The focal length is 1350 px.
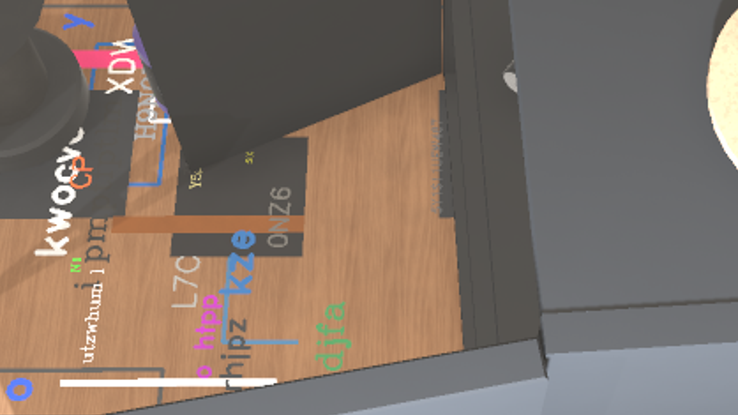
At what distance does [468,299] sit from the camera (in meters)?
1.11

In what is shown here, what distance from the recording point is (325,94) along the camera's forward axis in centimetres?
115.6

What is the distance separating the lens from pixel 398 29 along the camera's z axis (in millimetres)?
1112

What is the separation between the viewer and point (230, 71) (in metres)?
1.06

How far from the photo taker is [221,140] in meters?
1.15

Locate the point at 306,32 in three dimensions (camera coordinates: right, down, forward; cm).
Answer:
(-4.9, -13.7, 106.0)

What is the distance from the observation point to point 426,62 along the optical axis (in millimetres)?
1180

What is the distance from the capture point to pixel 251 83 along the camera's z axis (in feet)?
3.59

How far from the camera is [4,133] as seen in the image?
116.7cm

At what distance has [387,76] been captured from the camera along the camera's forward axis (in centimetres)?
117.4
